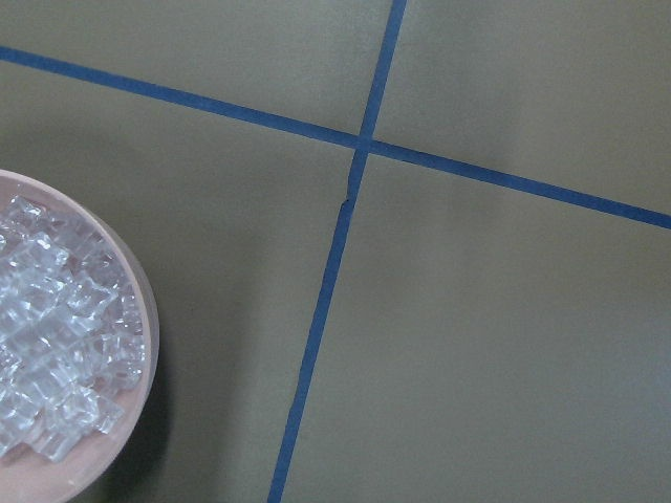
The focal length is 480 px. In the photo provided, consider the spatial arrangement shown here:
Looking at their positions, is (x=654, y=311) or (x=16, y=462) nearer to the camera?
(x=16, y=462)

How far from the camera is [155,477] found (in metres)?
0.364

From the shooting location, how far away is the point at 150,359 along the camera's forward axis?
10.72 inches

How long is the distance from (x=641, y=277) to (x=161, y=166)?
0.372m

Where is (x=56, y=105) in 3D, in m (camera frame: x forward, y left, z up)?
(0.357, 0.207, 0.107)

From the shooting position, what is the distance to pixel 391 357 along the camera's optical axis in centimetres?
36.7

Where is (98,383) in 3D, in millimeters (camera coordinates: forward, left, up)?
(309, 152, -85)

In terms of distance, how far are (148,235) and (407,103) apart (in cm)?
21.6

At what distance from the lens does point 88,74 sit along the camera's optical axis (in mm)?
357

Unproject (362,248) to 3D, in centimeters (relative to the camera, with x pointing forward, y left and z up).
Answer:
(36.5, -1.9, 0.1)

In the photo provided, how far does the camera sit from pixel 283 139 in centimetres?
36.1

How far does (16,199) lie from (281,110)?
0.185 m

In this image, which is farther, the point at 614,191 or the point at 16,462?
the point at 614,191

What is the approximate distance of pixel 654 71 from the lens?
366mm

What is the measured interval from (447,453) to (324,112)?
27.4cm

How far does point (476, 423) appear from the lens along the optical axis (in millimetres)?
370

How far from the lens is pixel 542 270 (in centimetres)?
36.8

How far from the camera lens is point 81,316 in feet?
1.005

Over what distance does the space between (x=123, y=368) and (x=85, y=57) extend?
228 millimetres

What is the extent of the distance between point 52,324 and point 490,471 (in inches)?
12.86
